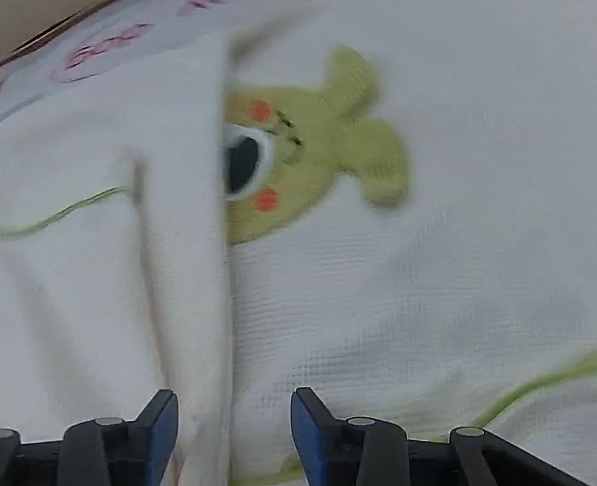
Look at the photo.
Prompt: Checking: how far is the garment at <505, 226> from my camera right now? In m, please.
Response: It's about 0.183 m away.

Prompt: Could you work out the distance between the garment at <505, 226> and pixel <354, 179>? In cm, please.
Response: About 6.9 cm.

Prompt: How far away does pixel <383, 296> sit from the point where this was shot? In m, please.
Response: Looks like 0.184 m.

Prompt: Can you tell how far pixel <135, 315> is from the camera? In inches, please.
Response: Roughly 8.3 in.

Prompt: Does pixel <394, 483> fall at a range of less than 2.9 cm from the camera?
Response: no

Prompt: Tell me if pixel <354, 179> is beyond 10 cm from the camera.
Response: yes

